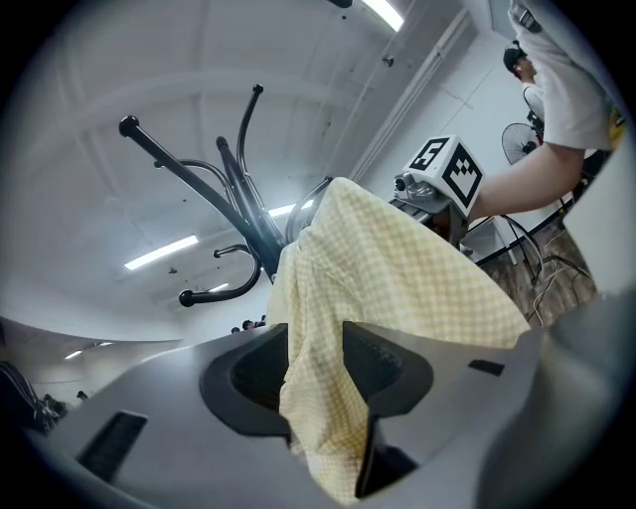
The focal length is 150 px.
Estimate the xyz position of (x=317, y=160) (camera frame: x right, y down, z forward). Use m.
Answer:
(0.041, -2.048, 3.076)

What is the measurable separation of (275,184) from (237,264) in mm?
2950

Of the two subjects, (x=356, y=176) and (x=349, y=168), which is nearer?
(x=356, y=176)

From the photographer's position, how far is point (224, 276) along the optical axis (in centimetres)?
453.6

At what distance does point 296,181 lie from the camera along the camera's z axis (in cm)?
326.6

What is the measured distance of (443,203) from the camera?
0.426ft

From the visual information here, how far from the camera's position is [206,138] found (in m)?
1.55

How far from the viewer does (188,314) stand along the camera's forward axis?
3862mm

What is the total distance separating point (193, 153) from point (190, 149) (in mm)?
78

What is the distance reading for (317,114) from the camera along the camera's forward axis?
6.999 feet

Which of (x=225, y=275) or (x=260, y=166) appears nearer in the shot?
(x=260, y=166)

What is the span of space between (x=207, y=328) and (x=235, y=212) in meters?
5.72

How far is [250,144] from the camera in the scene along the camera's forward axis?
2035mm

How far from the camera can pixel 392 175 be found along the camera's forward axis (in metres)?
2.64

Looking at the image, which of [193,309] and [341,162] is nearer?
[341,162]

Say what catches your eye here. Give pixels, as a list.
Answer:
- garment (397, 289)

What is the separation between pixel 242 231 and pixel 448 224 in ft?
0.83

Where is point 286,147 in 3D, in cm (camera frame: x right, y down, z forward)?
(-53.7, -193.1, 243.9)
